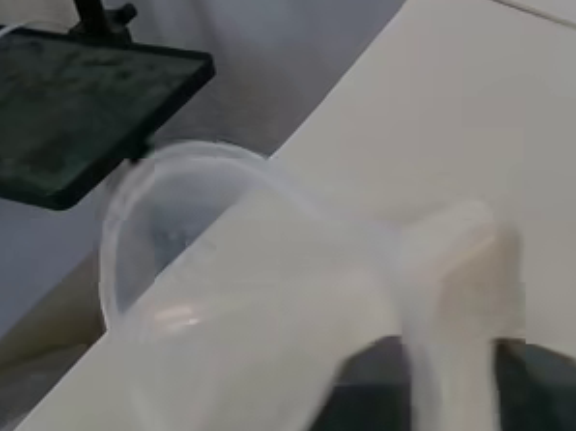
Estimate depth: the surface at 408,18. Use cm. 24 centimeters.
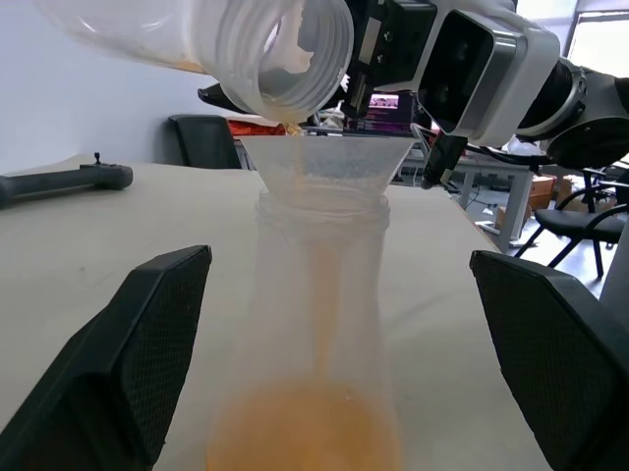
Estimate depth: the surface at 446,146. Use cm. 19 centimeters.
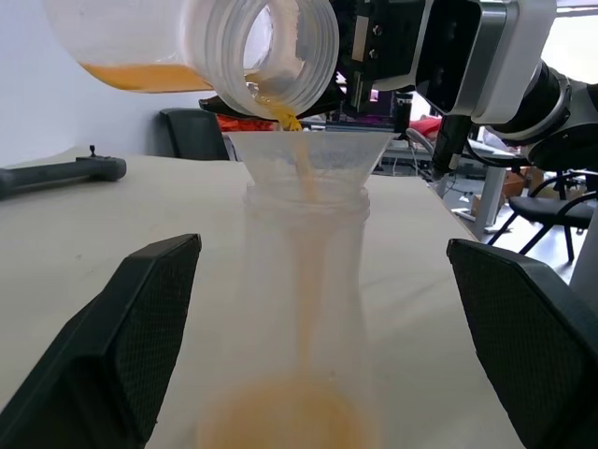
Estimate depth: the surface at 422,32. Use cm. 16 centimeters.
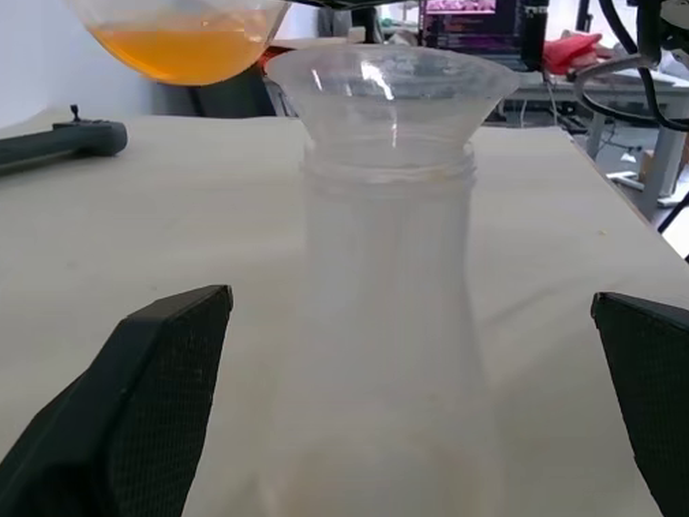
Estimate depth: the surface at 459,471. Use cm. 20 centimeters.
